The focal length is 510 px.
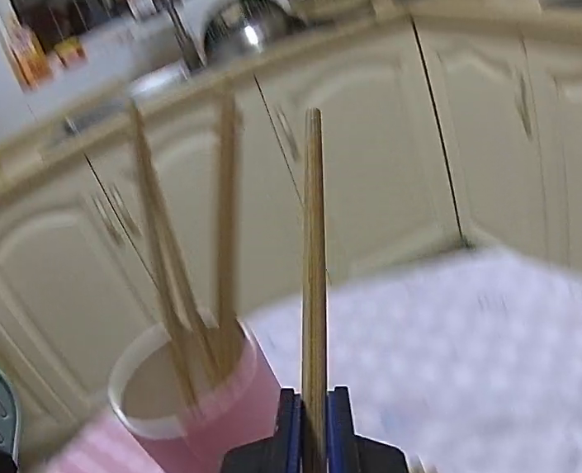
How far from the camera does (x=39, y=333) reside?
3.972 ft

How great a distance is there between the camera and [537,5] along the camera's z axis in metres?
0.830

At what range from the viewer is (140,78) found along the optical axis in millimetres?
1592

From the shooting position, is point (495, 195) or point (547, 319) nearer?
point (547, 319)

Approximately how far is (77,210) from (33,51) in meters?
0.730

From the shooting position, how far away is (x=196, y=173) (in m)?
1.189

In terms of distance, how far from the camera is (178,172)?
117.4cm

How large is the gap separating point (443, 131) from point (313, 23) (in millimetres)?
451

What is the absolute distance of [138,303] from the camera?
4.175 feet

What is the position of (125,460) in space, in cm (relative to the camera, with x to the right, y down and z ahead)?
(-12.8, 16.7, 34.6)

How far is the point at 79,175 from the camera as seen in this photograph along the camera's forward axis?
1102mm

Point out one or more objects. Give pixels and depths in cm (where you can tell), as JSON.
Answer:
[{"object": "cup", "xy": [194, 420], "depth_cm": 20.9}, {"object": "single wooden chopstick", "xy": [314, 263]}]

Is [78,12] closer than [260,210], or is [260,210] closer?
[260,210]

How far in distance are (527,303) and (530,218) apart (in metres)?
0.868

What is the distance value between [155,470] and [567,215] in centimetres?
95.6

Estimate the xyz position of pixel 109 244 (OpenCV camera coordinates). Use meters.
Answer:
(-0.440, 0.015, 1.185)

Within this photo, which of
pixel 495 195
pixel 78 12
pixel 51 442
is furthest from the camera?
pixel 78 12

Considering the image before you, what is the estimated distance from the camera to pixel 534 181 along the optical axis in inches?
40.52
